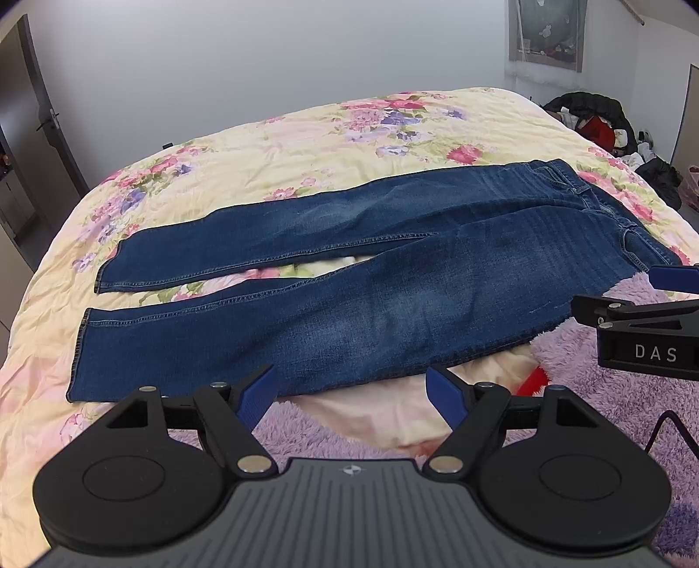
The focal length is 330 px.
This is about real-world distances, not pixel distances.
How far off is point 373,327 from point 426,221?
0.204 m

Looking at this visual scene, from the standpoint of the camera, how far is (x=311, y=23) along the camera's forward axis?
58.11 inches

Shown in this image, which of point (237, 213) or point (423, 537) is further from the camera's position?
point (237, 213)

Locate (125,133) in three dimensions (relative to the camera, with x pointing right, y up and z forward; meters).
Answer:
(-1.614, 1.142, 1.716)

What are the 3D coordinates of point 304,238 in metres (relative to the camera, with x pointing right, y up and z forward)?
(-0.074, 0.086, 0.512)

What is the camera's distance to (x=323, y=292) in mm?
416

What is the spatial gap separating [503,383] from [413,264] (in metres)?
0.190

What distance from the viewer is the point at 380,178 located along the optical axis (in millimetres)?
613

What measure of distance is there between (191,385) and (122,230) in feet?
1.743

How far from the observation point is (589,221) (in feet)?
1.429

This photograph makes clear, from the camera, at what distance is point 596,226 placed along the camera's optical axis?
432 millimetres

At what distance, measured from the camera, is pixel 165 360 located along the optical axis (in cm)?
38.1

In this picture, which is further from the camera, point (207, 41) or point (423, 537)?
point (207, 41)

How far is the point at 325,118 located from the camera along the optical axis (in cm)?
91.6

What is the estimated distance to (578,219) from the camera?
1.438 ft

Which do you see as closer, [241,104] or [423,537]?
[423,537]

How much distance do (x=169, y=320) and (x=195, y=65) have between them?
1.995 m

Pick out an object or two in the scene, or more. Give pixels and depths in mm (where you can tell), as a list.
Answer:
- purple fluffy blanket (612, 415)
- bed (306, 144): 791 mm
